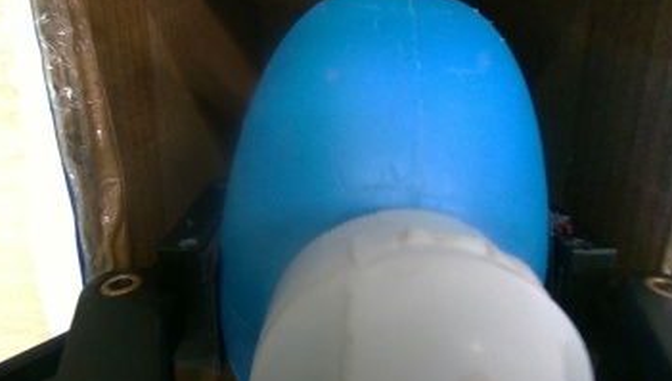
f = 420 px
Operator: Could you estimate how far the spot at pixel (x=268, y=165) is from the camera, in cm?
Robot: 7.4 cm
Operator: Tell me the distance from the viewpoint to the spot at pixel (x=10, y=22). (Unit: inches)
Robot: 8.7 in
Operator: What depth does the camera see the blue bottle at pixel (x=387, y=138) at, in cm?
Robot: 7.1 cm
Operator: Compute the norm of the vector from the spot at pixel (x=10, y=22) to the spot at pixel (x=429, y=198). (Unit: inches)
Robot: 10.4 in
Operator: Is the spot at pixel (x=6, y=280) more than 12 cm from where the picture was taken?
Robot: yes
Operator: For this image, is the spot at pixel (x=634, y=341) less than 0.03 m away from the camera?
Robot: no
